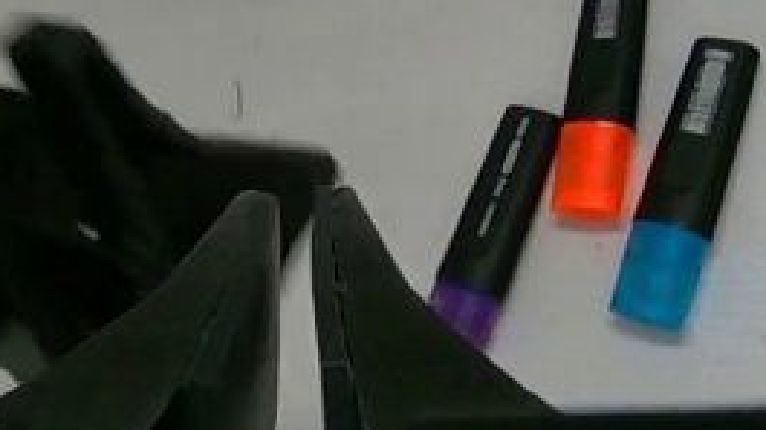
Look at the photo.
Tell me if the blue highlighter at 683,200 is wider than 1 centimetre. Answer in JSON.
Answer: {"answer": true}
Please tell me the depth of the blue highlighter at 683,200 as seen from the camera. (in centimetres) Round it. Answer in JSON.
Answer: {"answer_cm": 38}
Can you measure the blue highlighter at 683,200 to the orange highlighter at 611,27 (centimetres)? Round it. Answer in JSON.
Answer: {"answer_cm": 7}
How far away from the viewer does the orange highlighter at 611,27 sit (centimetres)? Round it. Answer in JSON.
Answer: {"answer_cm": 43}
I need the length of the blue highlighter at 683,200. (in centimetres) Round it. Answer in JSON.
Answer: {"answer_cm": 10}
